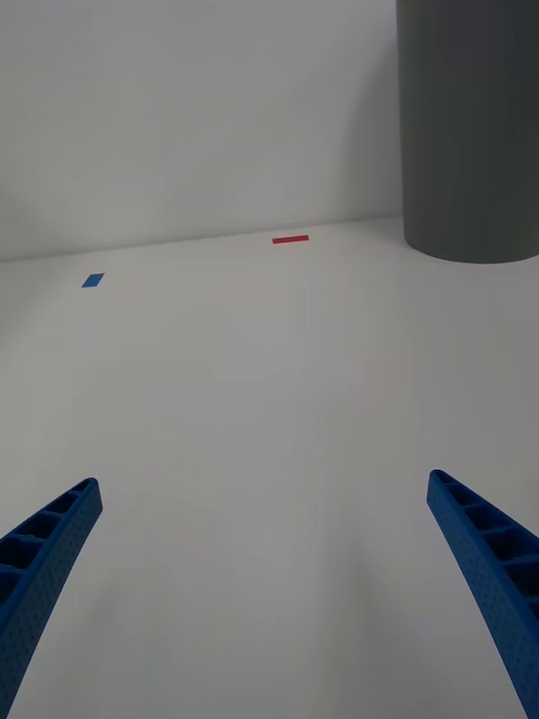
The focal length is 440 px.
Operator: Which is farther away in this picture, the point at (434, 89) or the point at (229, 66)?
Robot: The point at (229, 66)
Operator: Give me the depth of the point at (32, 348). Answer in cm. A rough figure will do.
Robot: About 40 cm
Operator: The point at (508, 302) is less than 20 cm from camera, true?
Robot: No
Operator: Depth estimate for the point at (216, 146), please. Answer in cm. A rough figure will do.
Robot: About 53 cm
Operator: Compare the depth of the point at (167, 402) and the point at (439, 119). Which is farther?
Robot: The point at (439, 119)
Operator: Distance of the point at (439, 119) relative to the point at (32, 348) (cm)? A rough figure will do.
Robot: About 42 cm
